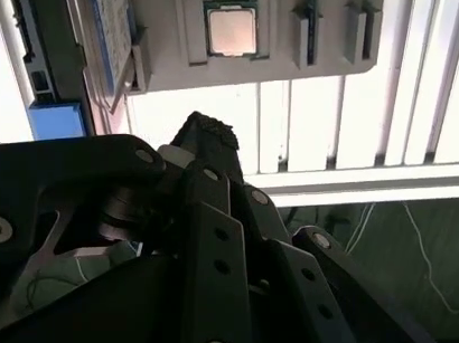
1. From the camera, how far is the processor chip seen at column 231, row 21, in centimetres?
About 29 centimetres.
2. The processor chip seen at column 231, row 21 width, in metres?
About 0.03 metres.
